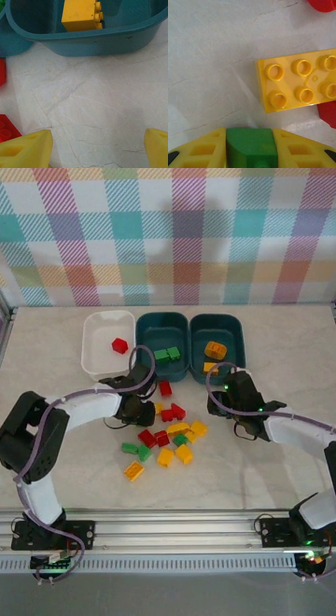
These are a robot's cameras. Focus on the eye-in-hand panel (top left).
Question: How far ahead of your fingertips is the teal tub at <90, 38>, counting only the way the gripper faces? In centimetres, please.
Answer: Roughly 4.7 cm ahead of the tips.

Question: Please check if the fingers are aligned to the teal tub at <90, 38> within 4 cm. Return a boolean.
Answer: false

